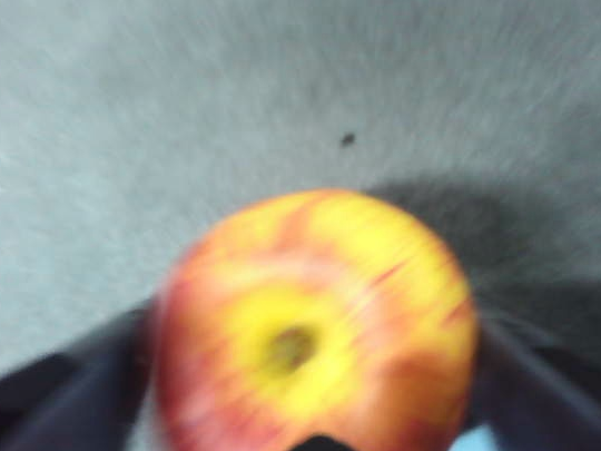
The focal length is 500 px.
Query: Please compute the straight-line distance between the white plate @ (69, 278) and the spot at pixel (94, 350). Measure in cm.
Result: The camera can't see the white plate from here.
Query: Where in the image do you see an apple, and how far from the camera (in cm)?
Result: (315, 335), 9.2 centimetres
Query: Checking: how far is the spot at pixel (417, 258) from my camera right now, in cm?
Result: Its depth is about 9.5 centimetres.
